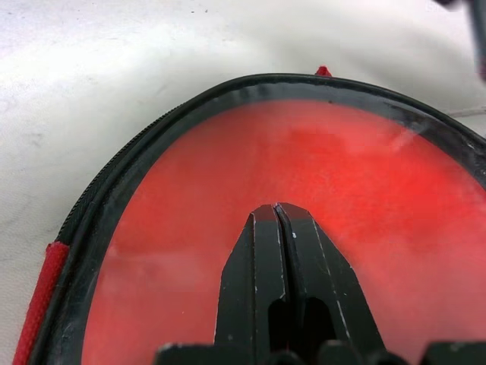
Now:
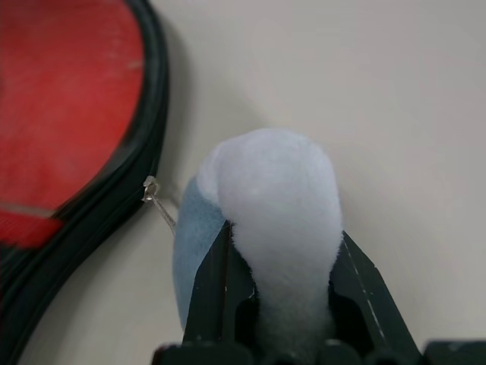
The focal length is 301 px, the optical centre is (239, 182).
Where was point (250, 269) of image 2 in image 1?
on the gripper
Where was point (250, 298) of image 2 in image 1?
on the gripper
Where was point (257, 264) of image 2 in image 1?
moved
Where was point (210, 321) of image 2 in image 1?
on the gripper
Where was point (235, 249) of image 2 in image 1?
on the gripper
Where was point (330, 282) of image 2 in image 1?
on the gripper
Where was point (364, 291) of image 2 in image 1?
on the gripper
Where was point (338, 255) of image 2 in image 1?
on the gripper
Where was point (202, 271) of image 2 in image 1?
on the gripper
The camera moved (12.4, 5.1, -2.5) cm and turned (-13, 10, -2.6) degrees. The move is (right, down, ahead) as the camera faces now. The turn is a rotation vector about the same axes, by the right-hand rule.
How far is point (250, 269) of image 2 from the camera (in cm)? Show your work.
In image 1: it moves with the camera, so can't triangulate
Estimated depth ≈ 6.4 cm
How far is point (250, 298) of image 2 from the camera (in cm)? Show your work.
In image 1: it moves with the camera, so can't triangulate
Estimated depth ≈ 5.8 cm
